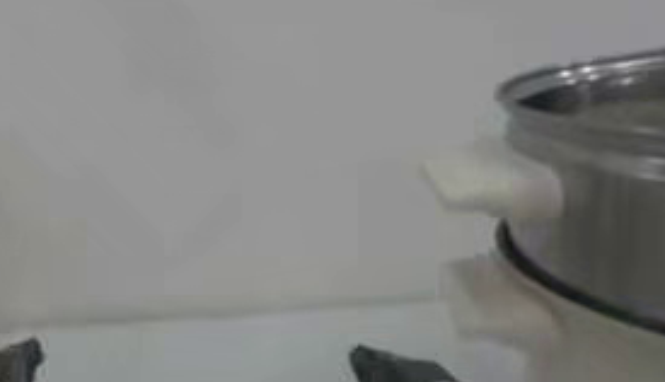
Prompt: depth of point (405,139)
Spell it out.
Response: sixty-nine centimetres

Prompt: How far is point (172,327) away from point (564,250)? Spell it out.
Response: forty-two centimetres

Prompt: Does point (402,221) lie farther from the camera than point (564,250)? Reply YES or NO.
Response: YES

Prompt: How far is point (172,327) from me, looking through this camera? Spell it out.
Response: sixty-eight centimetres

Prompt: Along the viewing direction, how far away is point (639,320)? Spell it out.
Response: thirty-two centimetres

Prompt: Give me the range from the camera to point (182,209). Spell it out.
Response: sixty-nine centimetres

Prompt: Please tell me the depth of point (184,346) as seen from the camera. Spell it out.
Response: sixty-five centimetres

